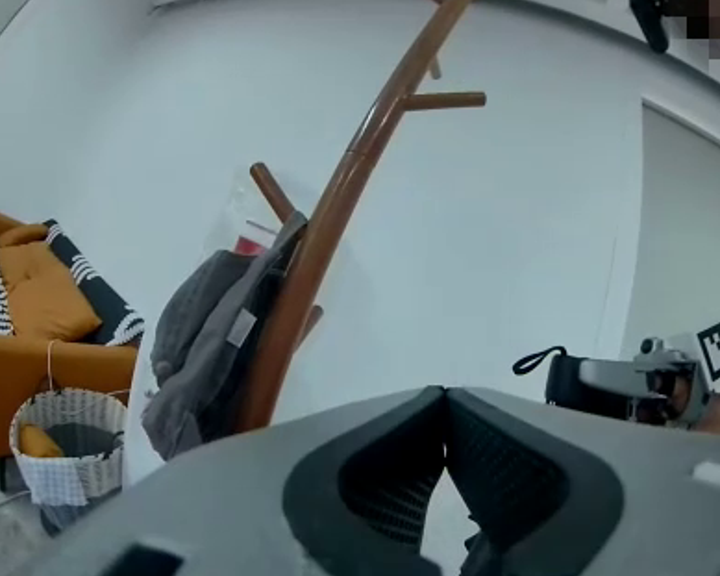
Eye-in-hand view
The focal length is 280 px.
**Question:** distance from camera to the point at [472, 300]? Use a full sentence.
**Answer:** Judging by eye, the point at [472, 300] is 80.3 cm from the camera.

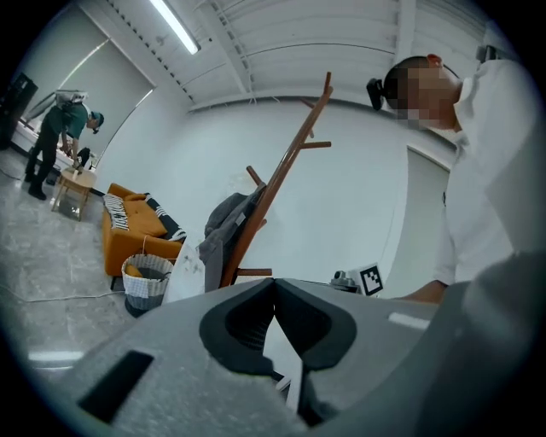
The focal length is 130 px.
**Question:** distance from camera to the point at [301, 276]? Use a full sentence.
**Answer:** Judging by eye, the point at [301, 276] is 81.1 cm from the camera.

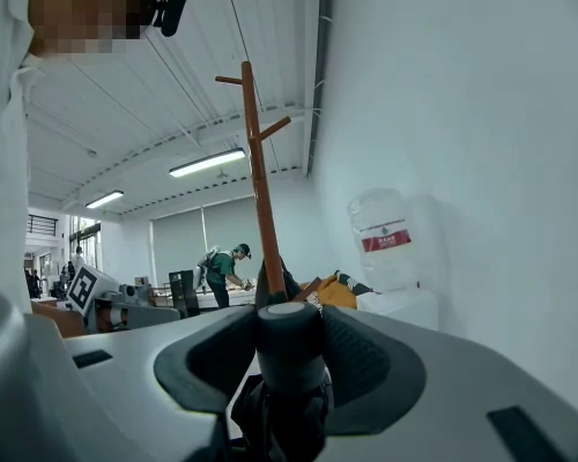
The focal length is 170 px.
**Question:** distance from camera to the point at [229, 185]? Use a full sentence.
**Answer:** Judging by eye, the point at [229, 185] is 393.7 cm from the camera.

